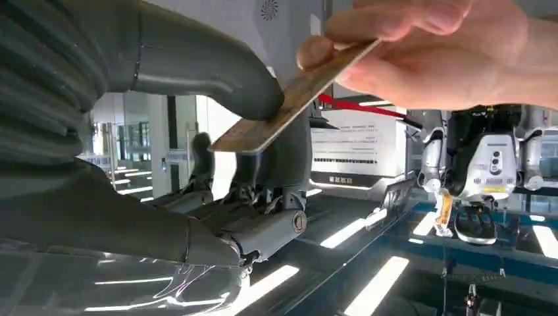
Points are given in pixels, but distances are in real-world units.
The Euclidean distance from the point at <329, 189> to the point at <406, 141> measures 244 cm.
